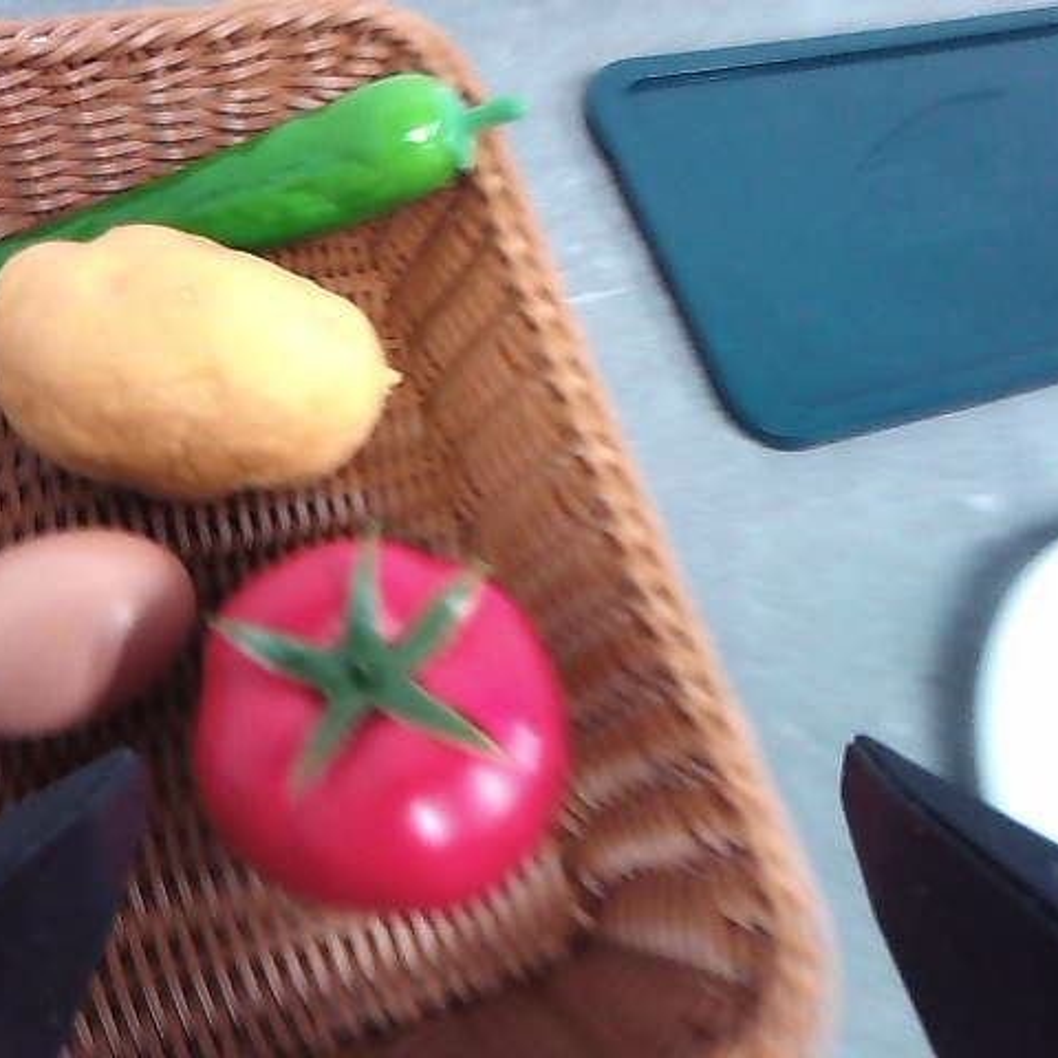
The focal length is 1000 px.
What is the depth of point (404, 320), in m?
0.31
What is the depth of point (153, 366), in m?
0.23
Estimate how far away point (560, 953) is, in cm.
25.0
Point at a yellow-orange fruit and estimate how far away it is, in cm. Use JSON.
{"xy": [177, 360], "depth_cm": 23.2}
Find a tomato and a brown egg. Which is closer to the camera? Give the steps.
Tomato: pixel (382, 724), depth ≈ 19.6 cm
Brown egg: pixel (51, 629), depth ≈ 22.3 cm
Comparison: 19.6 < 22.3
Closer to the camera: tomato
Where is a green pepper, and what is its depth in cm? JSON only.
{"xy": [219, 197], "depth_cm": 27.9}
